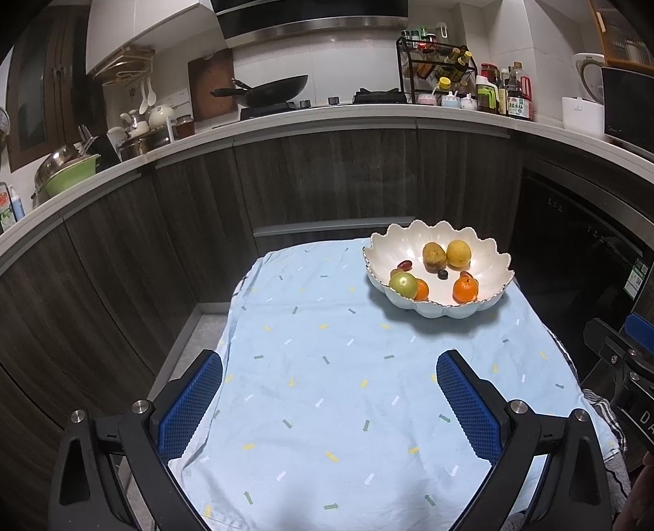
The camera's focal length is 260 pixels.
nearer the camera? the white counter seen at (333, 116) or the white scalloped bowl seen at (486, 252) white scalloped bowl
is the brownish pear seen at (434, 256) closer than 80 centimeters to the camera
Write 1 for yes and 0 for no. 1
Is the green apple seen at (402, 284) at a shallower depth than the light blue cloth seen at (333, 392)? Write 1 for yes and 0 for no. 0
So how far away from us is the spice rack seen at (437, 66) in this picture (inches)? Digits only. 33
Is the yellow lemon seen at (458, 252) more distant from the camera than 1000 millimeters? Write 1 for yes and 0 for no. 0
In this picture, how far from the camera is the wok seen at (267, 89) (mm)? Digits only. 803
